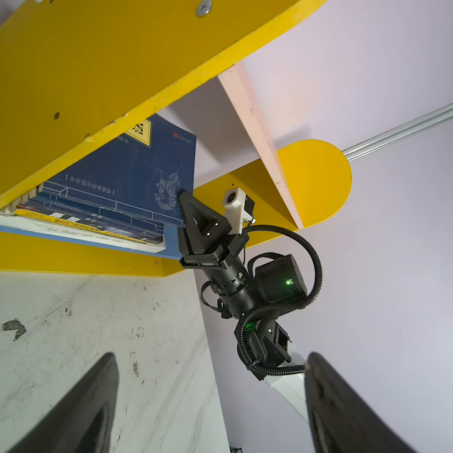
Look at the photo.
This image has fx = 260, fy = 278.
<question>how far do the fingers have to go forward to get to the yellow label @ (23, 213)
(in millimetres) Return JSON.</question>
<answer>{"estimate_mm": 160}</answer>
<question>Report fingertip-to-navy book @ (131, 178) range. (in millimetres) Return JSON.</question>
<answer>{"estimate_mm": 250}</answer>
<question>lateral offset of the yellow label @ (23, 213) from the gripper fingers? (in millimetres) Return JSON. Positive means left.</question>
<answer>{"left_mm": 177}</answer>
